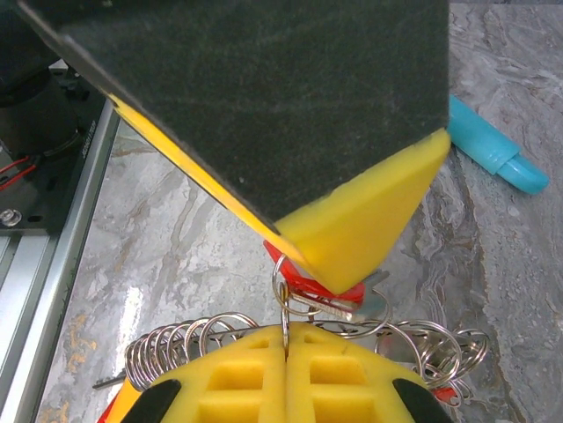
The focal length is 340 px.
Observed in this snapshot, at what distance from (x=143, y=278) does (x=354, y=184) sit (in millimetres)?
239

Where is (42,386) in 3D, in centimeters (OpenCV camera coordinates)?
(-15.4, 11.2, 21.8)

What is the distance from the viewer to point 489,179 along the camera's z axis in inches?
12.66

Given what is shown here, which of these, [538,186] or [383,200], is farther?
[538,186]

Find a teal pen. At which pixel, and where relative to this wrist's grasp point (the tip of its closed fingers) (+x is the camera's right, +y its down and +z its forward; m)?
(497,150), offset (0.190, -0.090, 0.210)

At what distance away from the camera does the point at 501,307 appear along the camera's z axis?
0.255 meters

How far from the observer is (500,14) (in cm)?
48.6

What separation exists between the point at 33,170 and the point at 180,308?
18.4 centimetres

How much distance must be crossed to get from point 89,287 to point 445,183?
311 mm

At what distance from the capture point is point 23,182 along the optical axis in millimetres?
288

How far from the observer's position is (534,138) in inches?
13.91

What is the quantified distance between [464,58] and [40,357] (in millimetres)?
522

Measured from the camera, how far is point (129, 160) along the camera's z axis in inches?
12.42

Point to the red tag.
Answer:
[310, 283]

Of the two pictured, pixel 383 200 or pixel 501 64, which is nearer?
pixel 383 200

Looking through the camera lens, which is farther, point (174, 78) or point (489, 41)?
point (489, 41)

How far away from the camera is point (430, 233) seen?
11.33 inches

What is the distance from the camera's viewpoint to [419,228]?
0.289 meters

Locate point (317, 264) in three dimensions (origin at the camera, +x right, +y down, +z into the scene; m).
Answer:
(0.006, 0.009, 0.061)
